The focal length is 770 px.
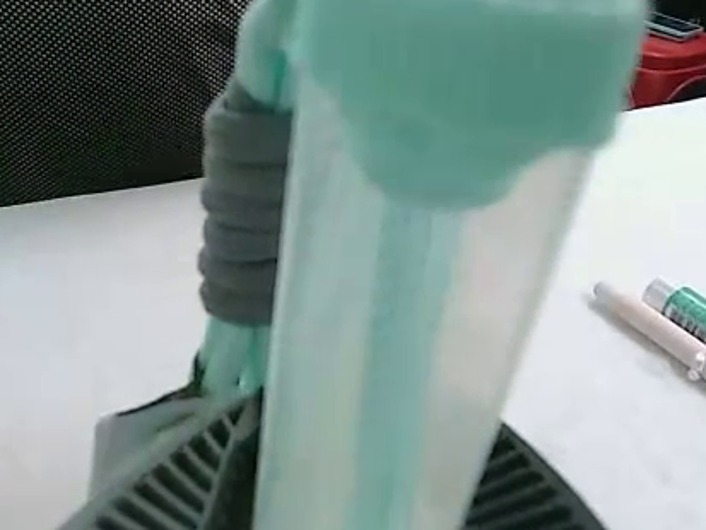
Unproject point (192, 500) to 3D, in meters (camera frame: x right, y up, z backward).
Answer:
(-0.022, -0.032, -0.103)

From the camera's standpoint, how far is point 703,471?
0.271 m

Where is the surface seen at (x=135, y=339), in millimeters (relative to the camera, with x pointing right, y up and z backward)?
(-96, -33, -336)

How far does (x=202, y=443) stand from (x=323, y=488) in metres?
0.019

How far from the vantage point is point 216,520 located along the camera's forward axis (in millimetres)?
102

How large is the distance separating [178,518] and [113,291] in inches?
11.01

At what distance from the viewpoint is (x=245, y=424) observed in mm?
115

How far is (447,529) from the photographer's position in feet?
0.354

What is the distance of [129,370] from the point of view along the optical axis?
32.1 centimetres

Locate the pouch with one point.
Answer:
(426, 245)

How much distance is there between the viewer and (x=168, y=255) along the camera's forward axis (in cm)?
38.5

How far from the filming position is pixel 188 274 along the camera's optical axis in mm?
372

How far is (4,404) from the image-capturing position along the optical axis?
0.309 metres
